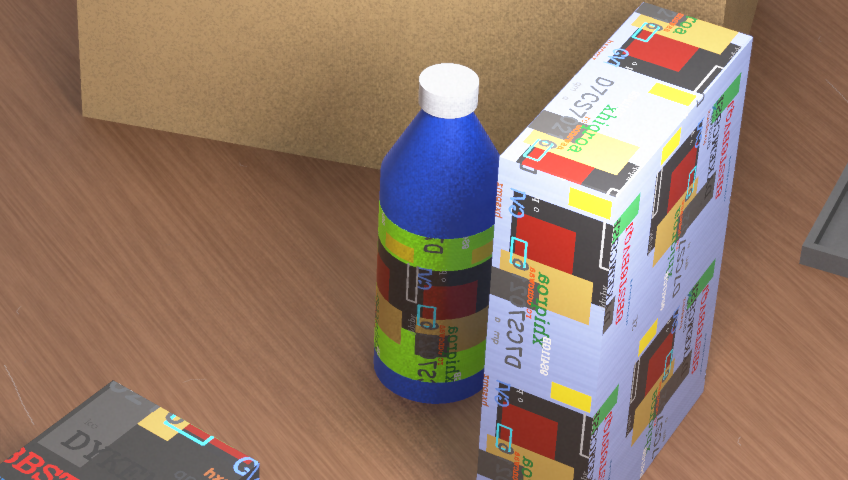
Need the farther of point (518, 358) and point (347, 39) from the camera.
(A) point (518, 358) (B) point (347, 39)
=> B
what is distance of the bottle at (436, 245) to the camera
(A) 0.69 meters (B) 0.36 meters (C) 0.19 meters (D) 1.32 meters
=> D
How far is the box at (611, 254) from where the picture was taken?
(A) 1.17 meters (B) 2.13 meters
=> A
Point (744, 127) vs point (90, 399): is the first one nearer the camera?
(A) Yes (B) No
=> B
